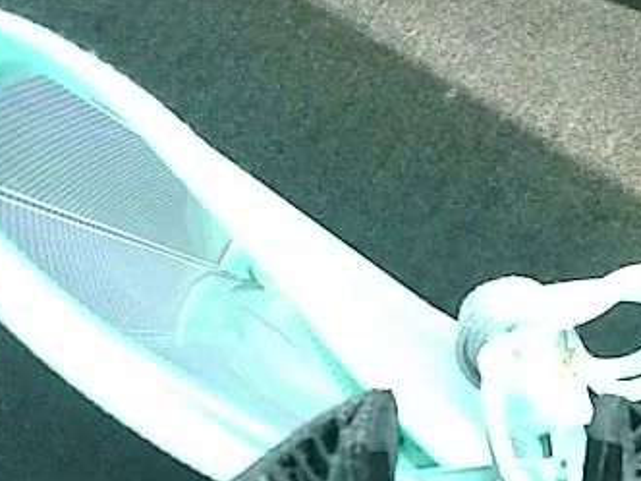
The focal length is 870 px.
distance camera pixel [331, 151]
33.8 cm

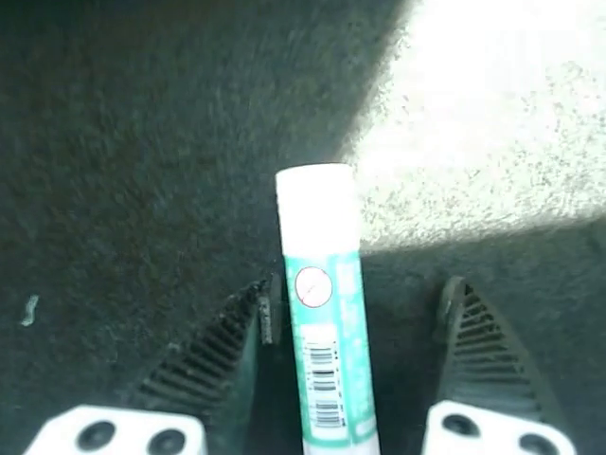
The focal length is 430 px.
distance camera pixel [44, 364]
14.2 cm

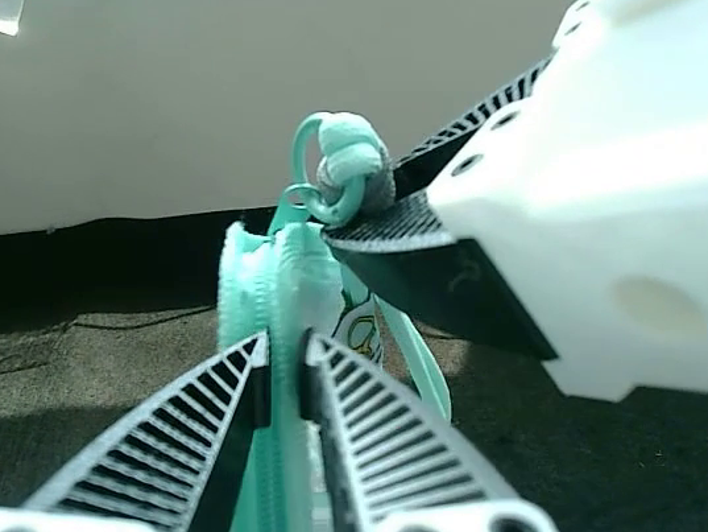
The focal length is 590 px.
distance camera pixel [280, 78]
38.3 cm

